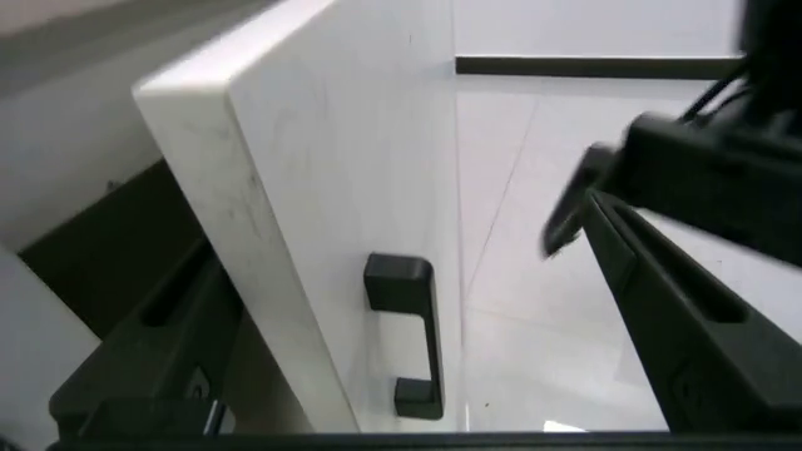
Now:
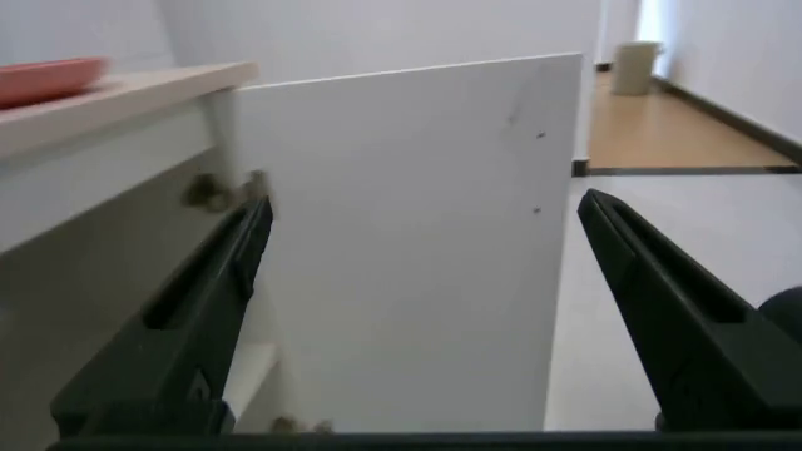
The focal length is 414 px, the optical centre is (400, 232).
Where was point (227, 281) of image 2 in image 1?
on the gripper
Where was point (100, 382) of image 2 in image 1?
on the gripper
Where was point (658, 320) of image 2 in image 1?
on the gripper
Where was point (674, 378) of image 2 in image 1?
on the gripper
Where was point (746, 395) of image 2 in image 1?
on the gripper
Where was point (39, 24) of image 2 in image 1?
out of view
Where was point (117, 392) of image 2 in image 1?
on the gripper
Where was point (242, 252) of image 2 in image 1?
on the gripper
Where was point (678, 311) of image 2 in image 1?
on the gripper
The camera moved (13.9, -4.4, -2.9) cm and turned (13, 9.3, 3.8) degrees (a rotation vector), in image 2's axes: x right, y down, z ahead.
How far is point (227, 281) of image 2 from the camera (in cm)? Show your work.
Match in image 1: it moves with the camera, so can't triangulate
Estimated depth ≈ 9.5 cm
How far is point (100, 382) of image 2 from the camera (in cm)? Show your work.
Match in image 1: it moves with the camera, so can't triangulate
Estimated depth ≈ 6.7 cm
